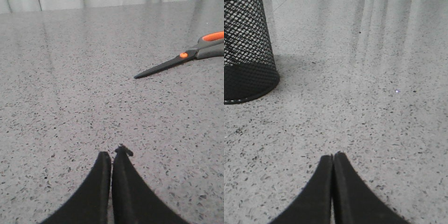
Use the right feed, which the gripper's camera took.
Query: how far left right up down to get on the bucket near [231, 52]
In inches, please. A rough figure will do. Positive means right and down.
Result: [-4, -2]
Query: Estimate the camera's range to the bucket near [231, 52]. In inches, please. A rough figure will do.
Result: 8
